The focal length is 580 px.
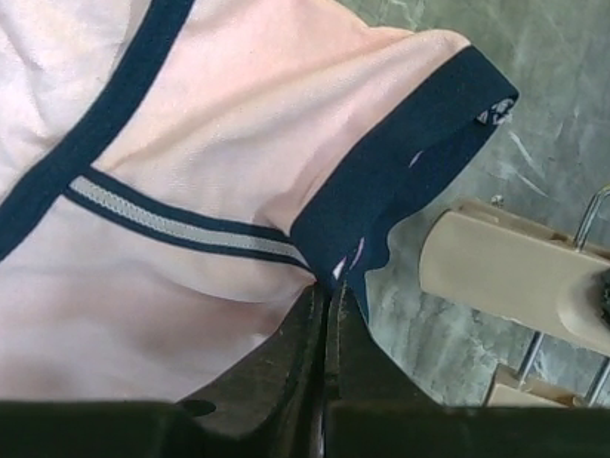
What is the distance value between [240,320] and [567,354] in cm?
14.8

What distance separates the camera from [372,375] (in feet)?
0.288

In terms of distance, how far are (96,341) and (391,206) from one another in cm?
8.2

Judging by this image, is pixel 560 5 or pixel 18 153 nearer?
pixel 18 153

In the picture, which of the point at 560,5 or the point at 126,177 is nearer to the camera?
the point at 126,177

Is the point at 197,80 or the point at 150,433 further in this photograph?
the point at 197,80

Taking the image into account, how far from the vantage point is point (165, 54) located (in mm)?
134

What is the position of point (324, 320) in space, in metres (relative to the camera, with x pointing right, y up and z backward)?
(0.004, -0.019, -0.118)

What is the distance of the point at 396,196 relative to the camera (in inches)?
5.70

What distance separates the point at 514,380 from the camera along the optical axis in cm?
13.9

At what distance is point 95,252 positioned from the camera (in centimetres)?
14.2

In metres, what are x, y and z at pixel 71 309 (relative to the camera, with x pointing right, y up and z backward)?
(-0.057, -0.019, -0.146)

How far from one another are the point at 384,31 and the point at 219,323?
88 mm

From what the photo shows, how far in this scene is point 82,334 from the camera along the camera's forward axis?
0.149 meters

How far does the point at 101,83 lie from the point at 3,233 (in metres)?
0.039

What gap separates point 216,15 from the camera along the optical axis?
0.449ft

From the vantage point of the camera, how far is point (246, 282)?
0.153 meters

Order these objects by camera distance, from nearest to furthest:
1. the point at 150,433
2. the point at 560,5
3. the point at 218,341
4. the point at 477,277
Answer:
the point at 150,433 → the point at 477,277 → the point at 218,341 → the point at 560,5

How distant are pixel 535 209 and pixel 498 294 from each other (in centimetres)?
8.7

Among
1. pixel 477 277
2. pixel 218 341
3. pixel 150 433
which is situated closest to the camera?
pixel 150 433

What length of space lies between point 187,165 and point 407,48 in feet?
0.198

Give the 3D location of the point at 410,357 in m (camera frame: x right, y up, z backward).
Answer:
(0.037, -0.044, -0.198)

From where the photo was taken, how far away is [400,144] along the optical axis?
0.135 meters
